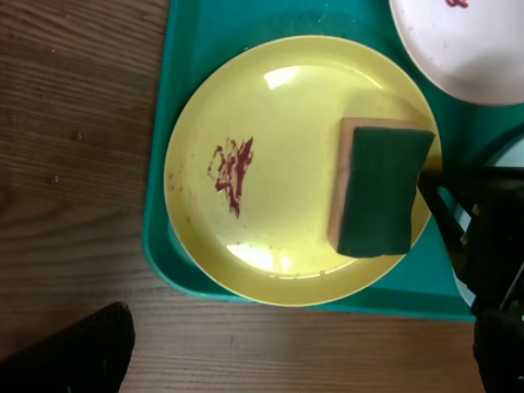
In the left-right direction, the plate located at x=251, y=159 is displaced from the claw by 3.5 centimetres to the left.
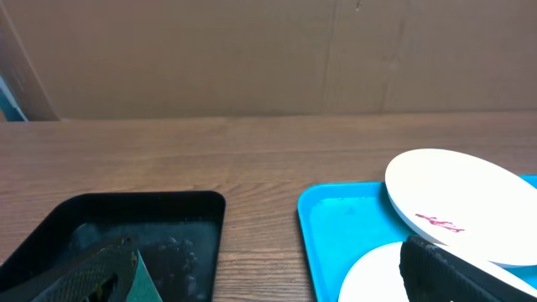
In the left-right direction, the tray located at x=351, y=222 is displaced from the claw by 9.9 centimetres to the right.
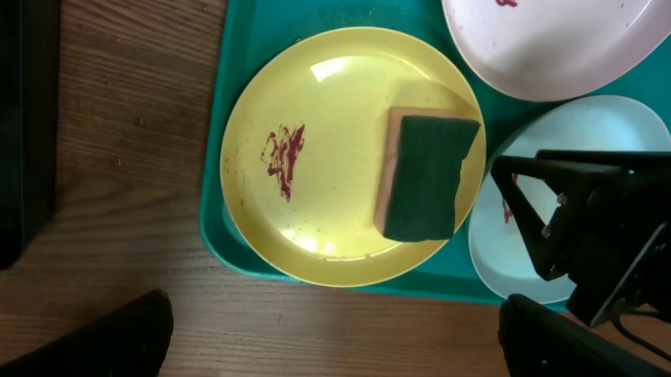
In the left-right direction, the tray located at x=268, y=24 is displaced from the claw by 4.2 centimetres to the left.
